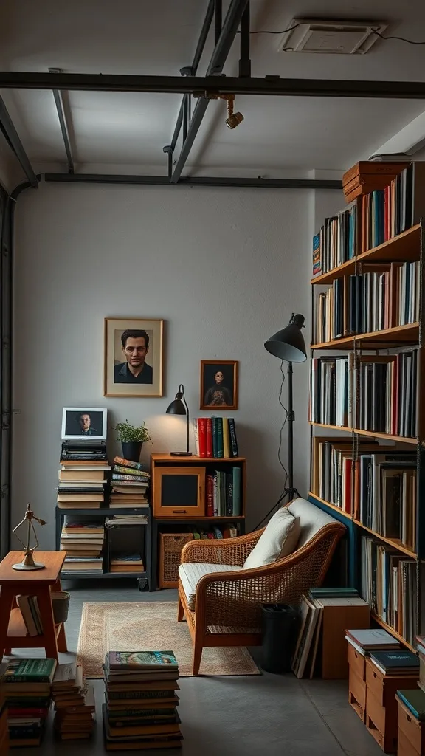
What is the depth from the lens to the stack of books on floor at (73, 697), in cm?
350.4
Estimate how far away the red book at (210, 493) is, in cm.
607.0
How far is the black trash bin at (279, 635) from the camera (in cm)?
432.0
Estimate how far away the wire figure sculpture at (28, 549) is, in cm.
435.5
